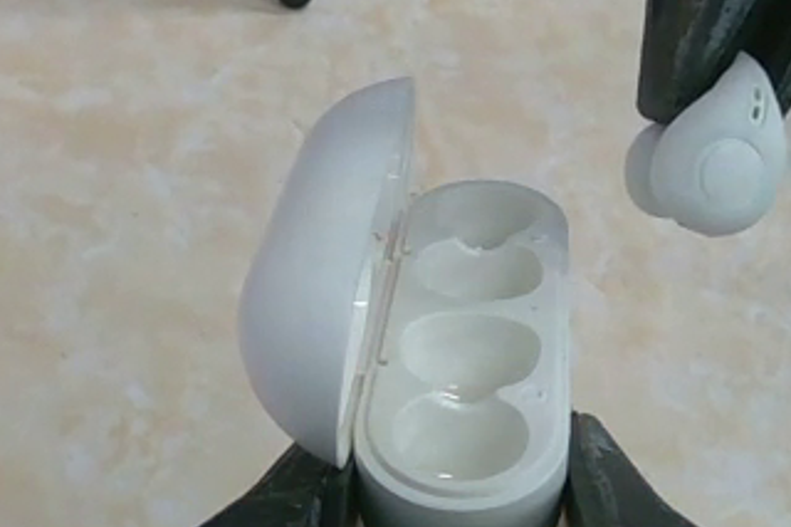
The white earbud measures 1.9 cm across.
